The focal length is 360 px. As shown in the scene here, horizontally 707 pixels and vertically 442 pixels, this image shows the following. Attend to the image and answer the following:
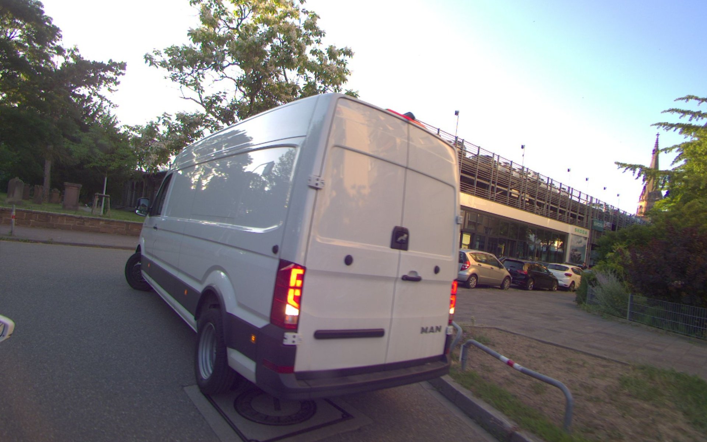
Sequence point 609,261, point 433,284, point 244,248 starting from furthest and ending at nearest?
point 609,261, point 433,284, point 244,248

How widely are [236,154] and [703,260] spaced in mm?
10343

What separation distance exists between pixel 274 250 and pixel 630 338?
8235mm

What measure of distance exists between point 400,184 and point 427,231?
509mm

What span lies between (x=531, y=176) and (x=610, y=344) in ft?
113

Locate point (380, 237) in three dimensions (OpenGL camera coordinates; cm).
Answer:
(20, -5, -282)

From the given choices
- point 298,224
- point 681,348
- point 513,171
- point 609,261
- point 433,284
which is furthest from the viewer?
point 513,171

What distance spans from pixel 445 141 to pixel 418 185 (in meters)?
0.62

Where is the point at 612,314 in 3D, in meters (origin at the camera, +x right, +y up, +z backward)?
(7.27, -2.28, -10.28)

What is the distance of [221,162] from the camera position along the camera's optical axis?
3907 mm

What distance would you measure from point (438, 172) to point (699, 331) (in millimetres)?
9501

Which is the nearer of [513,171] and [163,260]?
[163,260]

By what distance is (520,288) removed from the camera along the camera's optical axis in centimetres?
1864

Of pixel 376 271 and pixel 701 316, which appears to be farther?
pixel 701 316

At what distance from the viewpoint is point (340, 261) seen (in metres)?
2.57

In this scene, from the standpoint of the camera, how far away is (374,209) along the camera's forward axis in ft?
9.11

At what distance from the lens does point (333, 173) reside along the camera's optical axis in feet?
8.50

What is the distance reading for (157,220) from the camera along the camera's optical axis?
5869 millimetres

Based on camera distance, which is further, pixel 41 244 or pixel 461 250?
pixel 41 244

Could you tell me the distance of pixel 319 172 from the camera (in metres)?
2.52

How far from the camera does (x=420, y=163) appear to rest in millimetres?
3093

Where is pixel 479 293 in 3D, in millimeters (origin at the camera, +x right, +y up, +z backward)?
(4488, -2164, -13055)

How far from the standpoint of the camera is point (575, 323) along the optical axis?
28.6 ft
